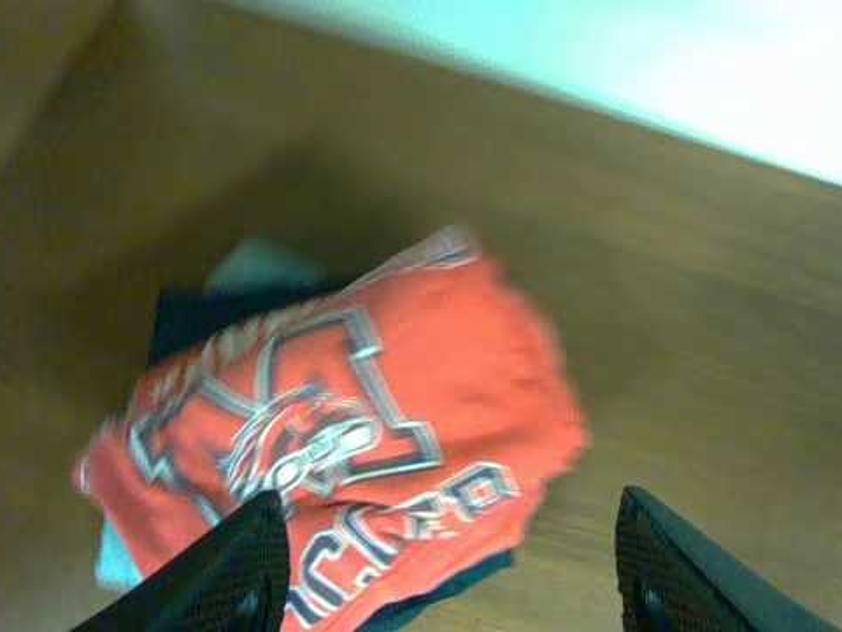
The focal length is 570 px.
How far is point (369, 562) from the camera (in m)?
0.306
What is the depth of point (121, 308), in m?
0.453
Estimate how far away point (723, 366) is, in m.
0.499
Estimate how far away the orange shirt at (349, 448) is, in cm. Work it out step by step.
True span ≈ 25.3 cm
Edges: (133, 557), (555, 346)
Span in the image = √((555 - 133)² + (557 - 346)²) = 472 px
Distance from the camera = focal length × true span / span in the image = 570 × 25.3 / 472 = 30.6 cm
